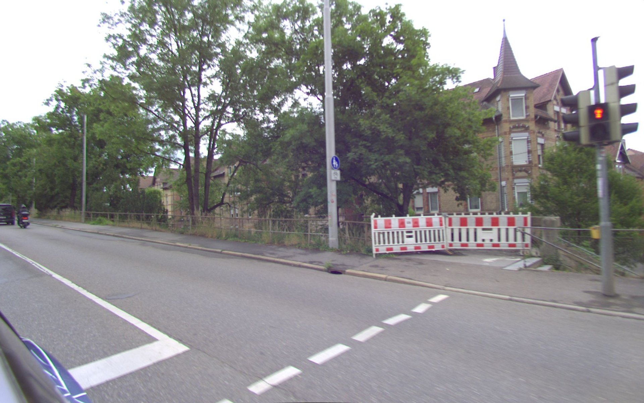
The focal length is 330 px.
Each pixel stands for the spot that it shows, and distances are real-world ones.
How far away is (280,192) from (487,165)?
1019 centimetres

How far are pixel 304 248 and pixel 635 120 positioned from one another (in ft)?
26.7

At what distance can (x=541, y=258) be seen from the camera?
27.1 ft

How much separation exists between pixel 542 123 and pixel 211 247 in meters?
26.8

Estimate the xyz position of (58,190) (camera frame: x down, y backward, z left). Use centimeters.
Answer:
(-96, -3489, 2694)

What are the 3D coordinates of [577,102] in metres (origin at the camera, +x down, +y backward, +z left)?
(-1.57, -5.55, -4.32)

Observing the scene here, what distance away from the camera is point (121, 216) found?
90.3ft

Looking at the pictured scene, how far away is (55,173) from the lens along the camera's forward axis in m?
37.0

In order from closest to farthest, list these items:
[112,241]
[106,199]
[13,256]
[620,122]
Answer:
[620,122] < [13,256] < [112,241] < [106,199]

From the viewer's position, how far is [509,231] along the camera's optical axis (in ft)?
34.0

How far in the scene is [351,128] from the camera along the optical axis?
12.7 metres

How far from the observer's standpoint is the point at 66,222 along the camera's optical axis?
28.6 metres

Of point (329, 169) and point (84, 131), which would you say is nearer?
point (329, 169)

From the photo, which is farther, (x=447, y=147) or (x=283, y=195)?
(x=283, y=195)

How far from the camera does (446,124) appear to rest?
1146 centimetres

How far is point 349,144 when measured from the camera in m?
12.6

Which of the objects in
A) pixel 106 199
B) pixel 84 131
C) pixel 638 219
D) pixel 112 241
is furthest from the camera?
pixel 84 131

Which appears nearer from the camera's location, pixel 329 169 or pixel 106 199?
pixel 329 169

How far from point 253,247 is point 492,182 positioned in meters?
9.67

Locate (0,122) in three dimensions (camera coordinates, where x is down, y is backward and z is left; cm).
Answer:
(-1288, -5681, 5365)

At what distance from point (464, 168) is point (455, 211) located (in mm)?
16340

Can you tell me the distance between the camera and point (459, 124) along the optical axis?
1273 cm

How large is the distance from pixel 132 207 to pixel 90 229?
3461 mm
